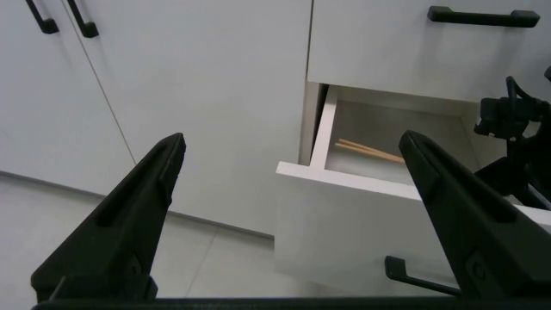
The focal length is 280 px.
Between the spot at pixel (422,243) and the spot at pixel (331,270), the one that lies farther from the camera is the spot at pixel (331,270).
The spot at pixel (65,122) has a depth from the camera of 630 millimeters.
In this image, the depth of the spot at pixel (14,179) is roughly 968 millimeters.
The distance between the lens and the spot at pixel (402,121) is 619 millimeters.
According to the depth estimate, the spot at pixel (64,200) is 908 millimeters from the camera.
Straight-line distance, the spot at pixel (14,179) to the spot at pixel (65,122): 571 millimeters.
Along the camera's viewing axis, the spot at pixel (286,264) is 390 millimeters out.
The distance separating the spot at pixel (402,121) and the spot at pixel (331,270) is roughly 398 millimeters.
